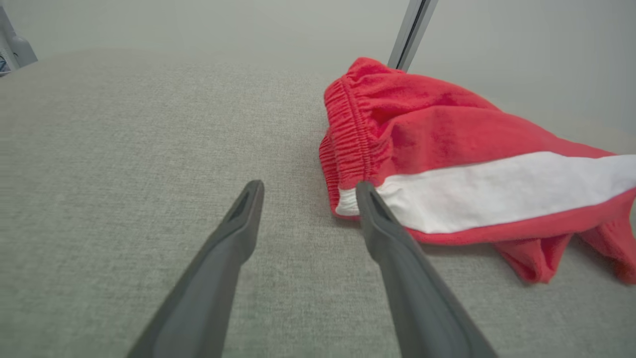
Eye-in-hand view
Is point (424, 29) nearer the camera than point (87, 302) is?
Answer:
no
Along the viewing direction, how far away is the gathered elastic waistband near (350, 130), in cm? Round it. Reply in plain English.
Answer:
I'd estimate 14cm.
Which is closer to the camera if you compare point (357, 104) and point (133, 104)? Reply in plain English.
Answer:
Point (357, 104) is closer.
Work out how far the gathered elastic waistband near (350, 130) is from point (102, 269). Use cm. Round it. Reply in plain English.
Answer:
Best guess: 15cm.
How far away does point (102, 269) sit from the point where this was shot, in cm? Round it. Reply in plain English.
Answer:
I'd estimate 12cm.
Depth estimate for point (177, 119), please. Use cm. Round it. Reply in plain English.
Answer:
21cm from the camera.
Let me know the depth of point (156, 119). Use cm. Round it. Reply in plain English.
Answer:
Around 20cm.
